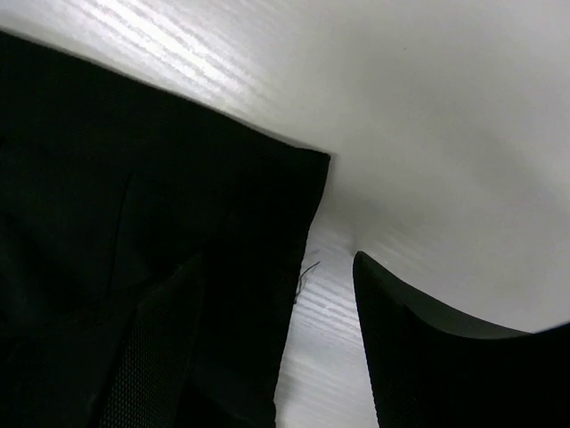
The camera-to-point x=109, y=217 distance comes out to 5.6 inches.
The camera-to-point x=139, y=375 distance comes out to 3.3 inches.
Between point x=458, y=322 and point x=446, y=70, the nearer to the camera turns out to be point x=458, y=322.
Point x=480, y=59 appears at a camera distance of 5.0 inches.
